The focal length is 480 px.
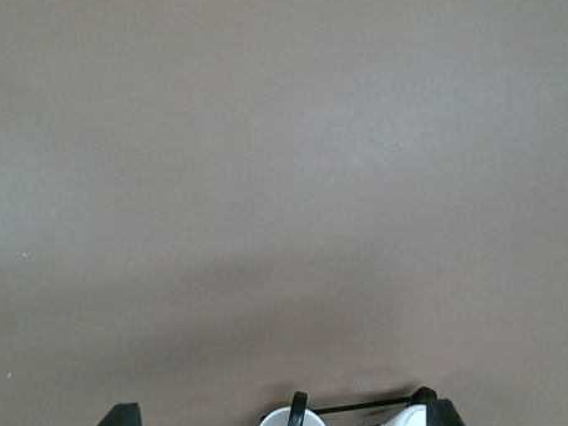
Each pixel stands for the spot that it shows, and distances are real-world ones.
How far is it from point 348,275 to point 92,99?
0.40 meters

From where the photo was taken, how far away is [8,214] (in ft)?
2.17

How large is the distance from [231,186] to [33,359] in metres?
0.36

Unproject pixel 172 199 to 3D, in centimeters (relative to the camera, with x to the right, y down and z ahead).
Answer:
(-14.5, -1.7, 64.2)

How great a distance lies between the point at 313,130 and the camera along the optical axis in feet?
2.04

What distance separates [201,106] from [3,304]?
1.252 ft

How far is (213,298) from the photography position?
0.65m

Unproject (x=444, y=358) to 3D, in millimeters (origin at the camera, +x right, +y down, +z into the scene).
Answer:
(214, 194, 623)

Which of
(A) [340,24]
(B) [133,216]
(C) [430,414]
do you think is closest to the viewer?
(C) [430,414]

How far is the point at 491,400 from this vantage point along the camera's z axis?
620 millimetres

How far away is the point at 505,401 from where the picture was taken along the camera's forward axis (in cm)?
61.8

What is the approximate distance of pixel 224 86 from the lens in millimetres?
627

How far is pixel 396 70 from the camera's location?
1.987 feet

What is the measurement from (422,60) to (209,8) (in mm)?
275

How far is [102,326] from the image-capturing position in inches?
26.05

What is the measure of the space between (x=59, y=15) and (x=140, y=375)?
18.93 inches

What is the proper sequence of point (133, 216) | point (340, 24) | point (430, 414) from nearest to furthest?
point (430, 414)
point (340, 24)
point (133, 216)

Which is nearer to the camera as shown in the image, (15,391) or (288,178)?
(288,178)

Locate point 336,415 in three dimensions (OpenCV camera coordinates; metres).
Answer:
(0.072, 0.275, 0.639)

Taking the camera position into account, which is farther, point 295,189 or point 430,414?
point 295,189

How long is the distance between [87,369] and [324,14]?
0.56m

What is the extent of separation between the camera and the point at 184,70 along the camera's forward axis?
2.066 ft
